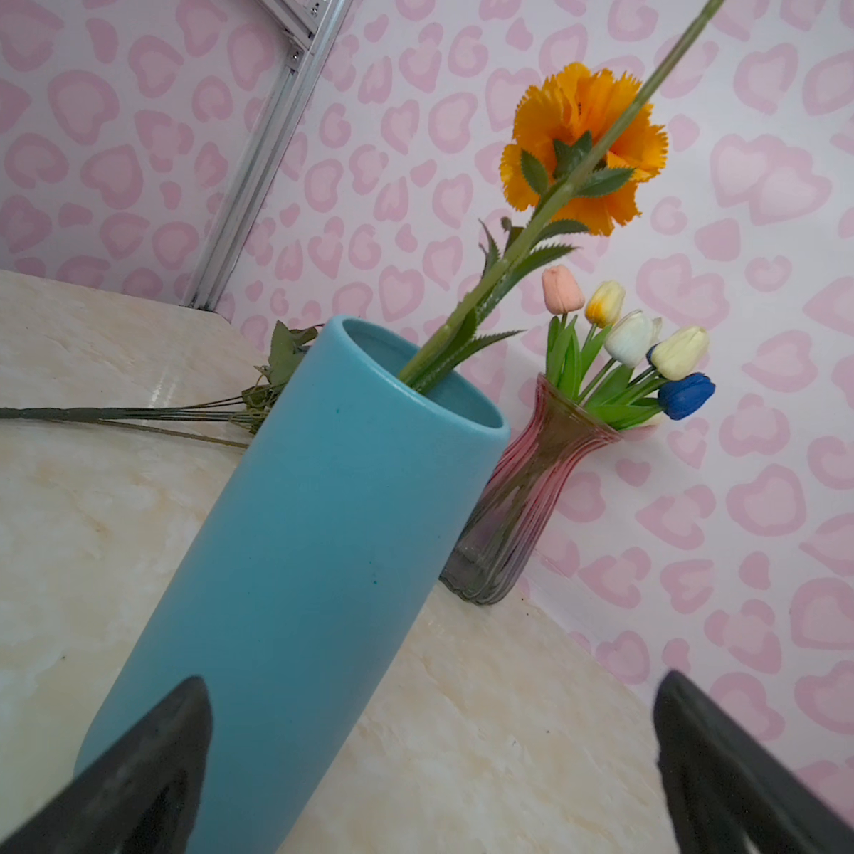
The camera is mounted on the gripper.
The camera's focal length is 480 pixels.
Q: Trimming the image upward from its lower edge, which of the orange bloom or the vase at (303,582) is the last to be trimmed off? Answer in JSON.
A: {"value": "the orange bloom"}
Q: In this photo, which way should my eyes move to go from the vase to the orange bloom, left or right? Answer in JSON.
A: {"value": "right"}
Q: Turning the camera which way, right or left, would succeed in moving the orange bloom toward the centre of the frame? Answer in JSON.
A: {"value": "right"}
